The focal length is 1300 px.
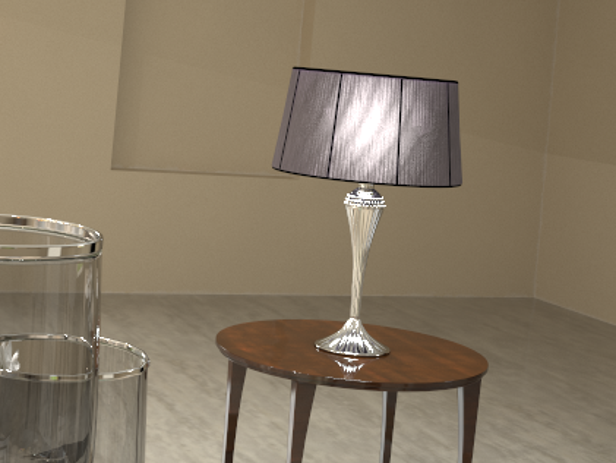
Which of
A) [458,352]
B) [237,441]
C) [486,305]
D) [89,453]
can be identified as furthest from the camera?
[486,305]

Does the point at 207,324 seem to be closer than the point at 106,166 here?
Yes

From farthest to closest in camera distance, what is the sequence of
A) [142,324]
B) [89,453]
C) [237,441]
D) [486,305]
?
[486,305], [142,324], [237,441], [89,453]

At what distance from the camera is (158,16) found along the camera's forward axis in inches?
257

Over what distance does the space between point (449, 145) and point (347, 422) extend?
170 cm

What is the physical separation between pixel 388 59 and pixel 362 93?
4.02 m

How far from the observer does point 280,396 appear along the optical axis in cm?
482

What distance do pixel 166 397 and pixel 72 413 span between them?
3390 mm

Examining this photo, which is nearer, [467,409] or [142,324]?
[467,409]

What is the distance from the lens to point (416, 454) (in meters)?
4.25

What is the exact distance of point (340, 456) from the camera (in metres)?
4.16

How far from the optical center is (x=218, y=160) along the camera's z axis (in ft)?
22.3

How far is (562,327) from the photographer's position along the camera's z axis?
672 cm

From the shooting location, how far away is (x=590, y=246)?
711cm

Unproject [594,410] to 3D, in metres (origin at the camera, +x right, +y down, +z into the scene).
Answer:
(1.08, 0.67, 5.04)

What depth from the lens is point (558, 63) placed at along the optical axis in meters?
7.38

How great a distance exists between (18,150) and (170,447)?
255 centimetres

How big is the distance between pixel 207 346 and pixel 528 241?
2.64 meters

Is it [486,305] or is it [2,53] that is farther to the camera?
[486,305]

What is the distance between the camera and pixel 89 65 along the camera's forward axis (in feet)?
20.6

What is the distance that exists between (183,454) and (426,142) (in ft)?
4.81

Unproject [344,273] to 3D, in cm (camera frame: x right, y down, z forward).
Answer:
(20, 22, 704)

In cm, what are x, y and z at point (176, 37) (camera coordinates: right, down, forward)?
(-68, -99, 659)
